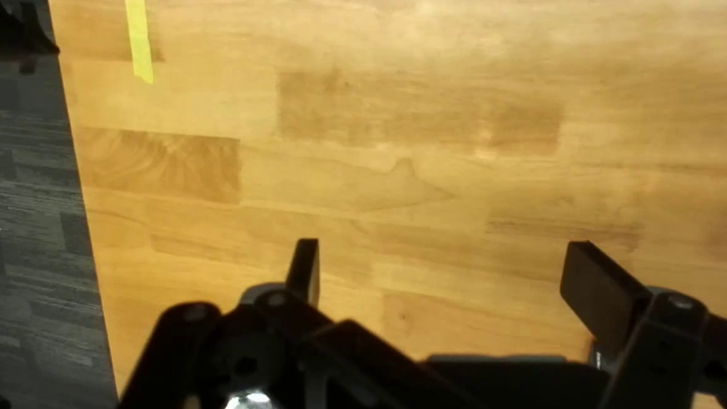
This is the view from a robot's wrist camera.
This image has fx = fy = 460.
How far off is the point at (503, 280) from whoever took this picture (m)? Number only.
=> 0.464
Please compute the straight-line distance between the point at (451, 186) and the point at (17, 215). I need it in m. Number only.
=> 1.991
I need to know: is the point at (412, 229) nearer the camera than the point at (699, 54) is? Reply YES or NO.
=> NO
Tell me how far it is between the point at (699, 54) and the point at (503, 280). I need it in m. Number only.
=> 0.251
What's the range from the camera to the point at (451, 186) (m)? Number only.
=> 0.449
